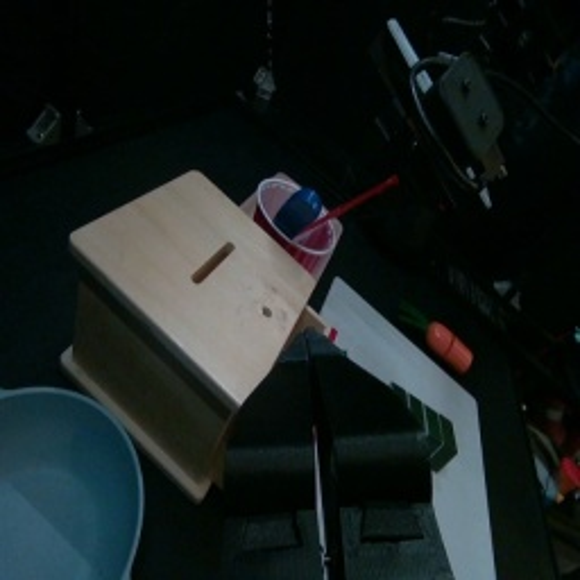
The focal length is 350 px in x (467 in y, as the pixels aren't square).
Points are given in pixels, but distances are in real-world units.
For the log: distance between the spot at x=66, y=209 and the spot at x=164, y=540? 0.287 m
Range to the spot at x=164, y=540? 0.238 m
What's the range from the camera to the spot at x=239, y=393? 0.207 m
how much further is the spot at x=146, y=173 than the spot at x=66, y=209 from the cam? 0.107 m
